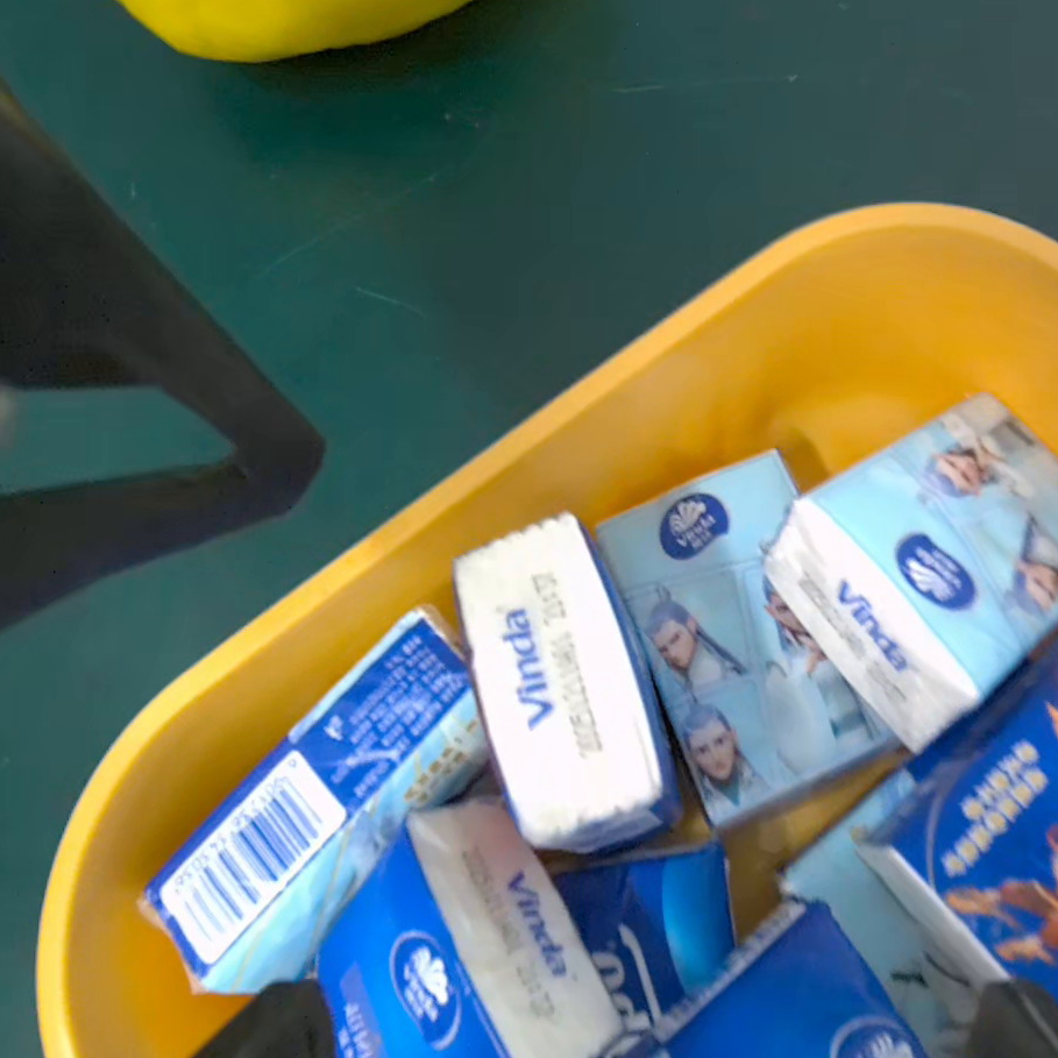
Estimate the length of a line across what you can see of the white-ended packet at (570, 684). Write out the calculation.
Real size ~ 3.2 cm
Edge pixels: (482, 710), (643, 663)
Size in the image = sqrt((643 - 482)**2 + (710 - 663)**2) = 168 px
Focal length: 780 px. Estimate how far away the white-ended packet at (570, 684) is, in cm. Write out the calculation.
Depth = focal length * real size / size in the image = 780 * 3.2 / 168 = 14.9 cm
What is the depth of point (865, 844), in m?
0.16
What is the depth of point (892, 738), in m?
0.18
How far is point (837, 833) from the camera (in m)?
0.17
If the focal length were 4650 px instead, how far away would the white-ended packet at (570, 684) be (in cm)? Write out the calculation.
Depth = focal length * real size / size in the image = 4650 * 3.2 / 168 = 88.6 cm
